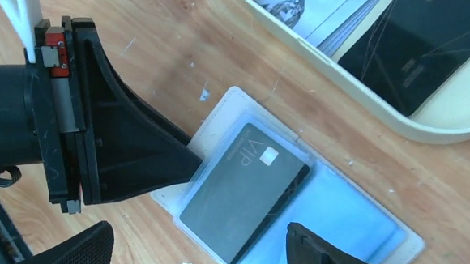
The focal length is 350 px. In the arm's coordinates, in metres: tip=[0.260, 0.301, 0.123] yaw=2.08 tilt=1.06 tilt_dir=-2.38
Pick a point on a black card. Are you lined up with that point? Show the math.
Black card: at (248, 187)
Spot straight below the gripper: (261, 232)
Error right in the image ≈ -0.008 m
Error up in the image ≈ 0.029 m
Image right, in the arm's axes = (cos(yaw), sin(yaw)) = (cos(2.08), sin(2.08)) = (-0.487, 0.873)
Image up, in the arm's axes = (-sin(yaw), cos(yaw)) = (-0.873, -0.487)
Move = error right × image right + error up × image up = -0.008 × (-0.487, 0.873) + 0.029 × (-0.873, -0.487) = (-0.021, -0.021) m
Target = tip + move = (0.260, 0.301) + (-0.021, -0.021) = (0.239, 0.280) m
Length of the move = √((-0.021)² + (-0.021)²) = 0.030 m
Lined up (within 0.02 m)? 0.030 ≥ 0.02, so no
